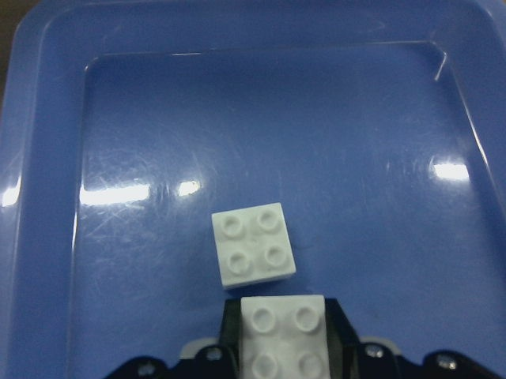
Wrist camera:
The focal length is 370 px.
- Tapping the shallow blue plastic tray @ (x=156, y=114) on its right edge sends it which way, toward the centre or away from the centre of the image?
A. away from the centre
B. toward the centre
- A.
- Is it false that the shallow blue plastic tray @ (x=156, y=114) sits left of the photo's centre?
A. no
B. yes
- A.
